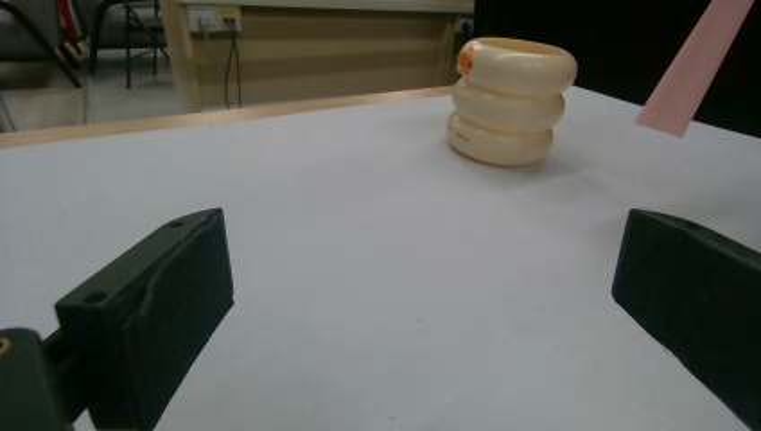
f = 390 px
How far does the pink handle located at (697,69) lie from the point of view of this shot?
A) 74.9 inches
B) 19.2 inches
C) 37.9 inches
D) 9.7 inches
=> D) 9.7 inches
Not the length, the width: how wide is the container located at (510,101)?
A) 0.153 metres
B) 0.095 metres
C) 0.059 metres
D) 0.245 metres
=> B) 0.095 metres
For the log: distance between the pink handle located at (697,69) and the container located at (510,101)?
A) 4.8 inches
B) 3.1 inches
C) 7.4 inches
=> A) 4.8 inches
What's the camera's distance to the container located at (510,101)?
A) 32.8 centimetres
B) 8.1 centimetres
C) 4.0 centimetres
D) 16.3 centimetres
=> A) 32.8 centimetres
